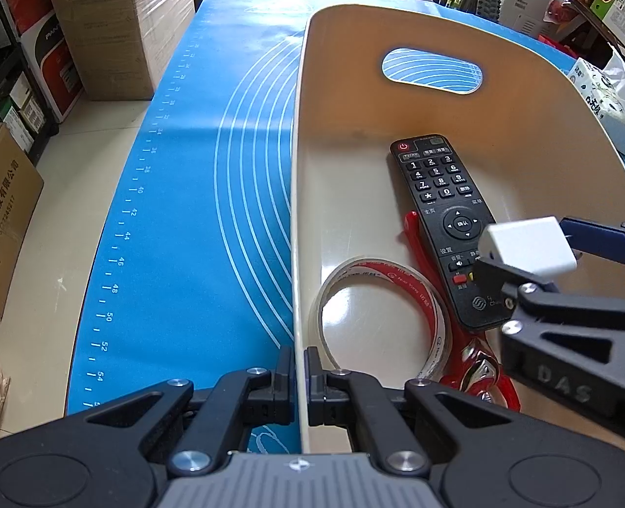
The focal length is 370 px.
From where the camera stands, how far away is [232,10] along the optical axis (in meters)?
0.382

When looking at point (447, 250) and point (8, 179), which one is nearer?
point (447, 250)

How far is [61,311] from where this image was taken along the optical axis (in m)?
0.633

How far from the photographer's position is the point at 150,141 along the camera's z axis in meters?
0.273

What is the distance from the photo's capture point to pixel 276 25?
36.8cm

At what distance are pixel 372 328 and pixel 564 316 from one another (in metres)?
0.131

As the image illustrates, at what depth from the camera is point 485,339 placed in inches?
8.07

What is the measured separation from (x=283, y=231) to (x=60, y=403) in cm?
64.6

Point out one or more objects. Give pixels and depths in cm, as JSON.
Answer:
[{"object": "charger", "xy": [527, 246], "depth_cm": 16.0}, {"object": "beige plastic bin", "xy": [544, 109], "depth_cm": 22.7}, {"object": "blue mat", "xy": [201, 193], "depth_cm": 25.6}, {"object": "tape roll", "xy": [378, 309], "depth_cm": 22.9}, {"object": "black remote", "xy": [441, 221], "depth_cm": 22.5}]

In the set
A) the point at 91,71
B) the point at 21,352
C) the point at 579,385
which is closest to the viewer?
the point at 579,385

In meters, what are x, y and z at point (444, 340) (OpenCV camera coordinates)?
(0.082, 0.053, 0.212)

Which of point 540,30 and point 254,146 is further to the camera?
point 540,30

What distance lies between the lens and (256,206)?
0.255 meters

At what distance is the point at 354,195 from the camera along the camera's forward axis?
266mm

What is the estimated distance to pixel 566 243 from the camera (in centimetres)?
15.9

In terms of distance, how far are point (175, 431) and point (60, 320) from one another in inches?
29.46

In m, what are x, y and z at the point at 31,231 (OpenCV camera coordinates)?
(-0.687, -0.063, 0.701)

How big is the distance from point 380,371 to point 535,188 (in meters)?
0.191
